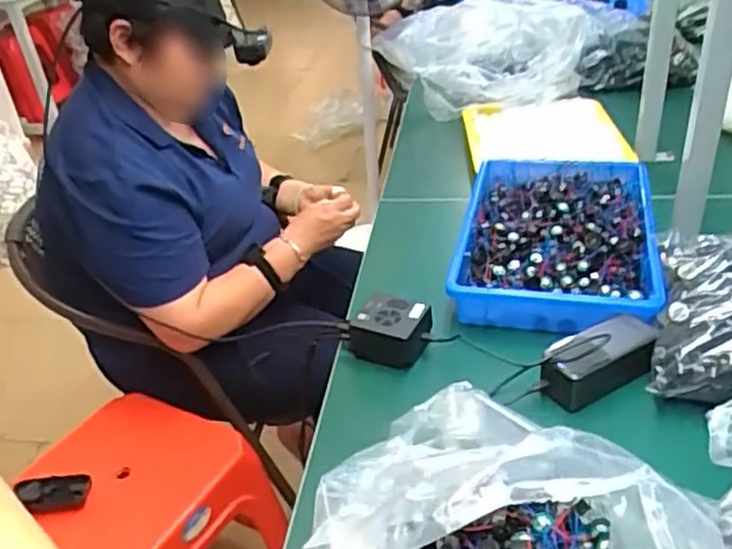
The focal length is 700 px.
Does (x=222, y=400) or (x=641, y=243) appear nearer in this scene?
(x=641, y=243)

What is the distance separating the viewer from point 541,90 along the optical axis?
1360 mm

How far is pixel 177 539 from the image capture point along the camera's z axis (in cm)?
98.7

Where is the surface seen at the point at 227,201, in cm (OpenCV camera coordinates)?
(-24.0, -12.6, 121.0)

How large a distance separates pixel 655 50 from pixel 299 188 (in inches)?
26.70

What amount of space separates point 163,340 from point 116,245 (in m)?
0.18

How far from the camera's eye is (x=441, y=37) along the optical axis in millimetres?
1583

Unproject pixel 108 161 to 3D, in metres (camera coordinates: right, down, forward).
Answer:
(-0.360, -0.158, 0.982)

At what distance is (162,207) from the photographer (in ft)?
3.28

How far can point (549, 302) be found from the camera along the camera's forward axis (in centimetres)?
82.7

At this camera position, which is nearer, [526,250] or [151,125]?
[526,250]

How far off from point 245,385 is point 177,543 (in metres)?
0.30

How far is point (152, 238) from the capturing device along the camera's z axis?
1.01 meters

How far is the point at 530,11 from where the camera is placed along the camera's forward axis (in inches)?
61.49

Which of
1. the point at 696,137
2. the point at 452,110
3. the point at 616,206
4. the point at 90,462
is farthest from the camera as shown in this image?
the point at 452,110

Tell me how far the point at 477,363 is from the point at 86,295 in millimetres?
654

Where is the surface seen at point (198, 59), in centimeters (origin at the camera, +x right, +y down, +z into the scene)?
(-23.4, -30.1, 98.3)

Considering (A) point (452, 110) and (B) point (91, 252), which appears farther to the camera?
(A) point (452, 110)

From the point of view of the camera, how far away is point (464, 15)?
164.9cm

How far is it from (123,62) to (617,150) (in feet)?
2.88

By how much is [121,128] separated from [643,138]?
0.90 meters

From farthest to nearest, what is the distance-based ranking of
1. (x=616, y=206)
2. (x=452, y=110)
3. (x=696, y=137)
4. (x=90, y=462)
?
(x=452, y=110), (x=90, y=462), (x=616, y=206), (x=696, y=137)

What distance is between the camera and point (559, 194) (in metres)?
1.01
